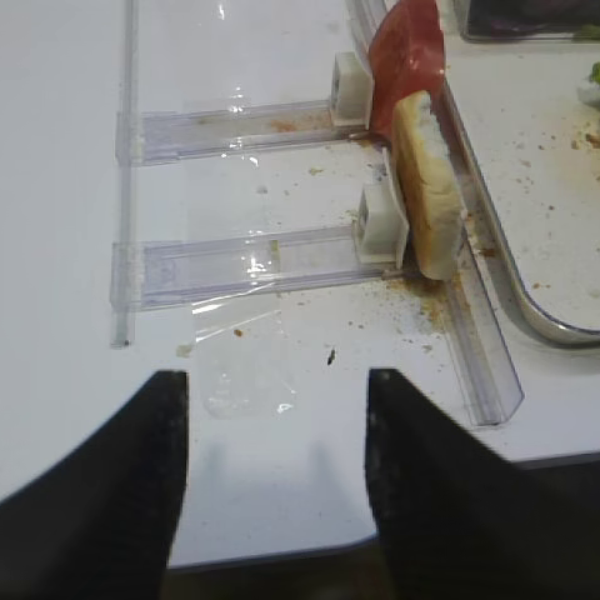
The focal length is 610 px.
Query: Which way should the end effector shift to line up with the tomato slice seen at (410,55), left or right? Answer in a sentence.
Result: With respect to the fingers, the tomato slice seen at (410,55) is located on the right.
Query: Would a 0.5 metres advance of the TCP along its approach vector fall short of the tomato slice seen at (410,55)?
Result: no
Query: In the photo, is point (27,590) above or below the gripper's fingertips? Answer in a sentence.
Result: In the photo, point (27,590) is below the gripper's fingertips.
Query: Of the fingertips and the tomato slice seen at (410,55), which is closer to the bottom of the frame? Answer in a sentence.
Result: The fingertips are closer to the bottom edge than the tomato slice seen at (410,55).
